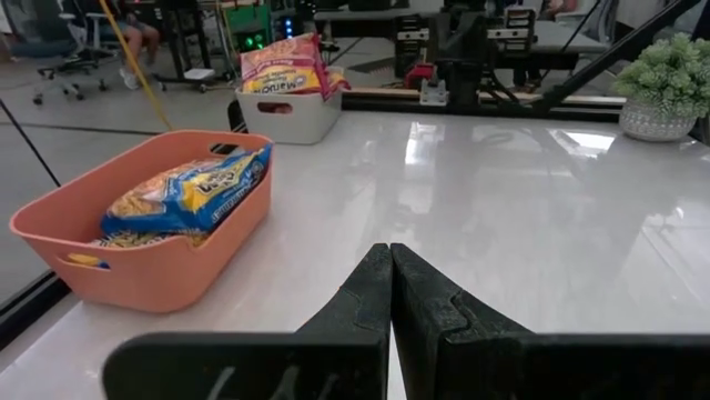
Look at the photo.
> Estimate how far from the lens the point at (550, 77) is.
approximately 913 millimeters
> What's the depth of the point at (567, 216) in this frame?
approximately 388 millimeters
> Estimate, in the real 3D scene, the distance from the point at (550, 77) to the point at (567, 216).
approximately 678 millimeters
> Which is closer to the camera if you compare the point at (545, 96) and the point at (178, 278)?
the point at (178, 278)
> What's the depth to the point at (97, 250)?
approximately 233 millimeters
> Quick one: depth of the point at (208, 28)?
approximately 4037 millimeters
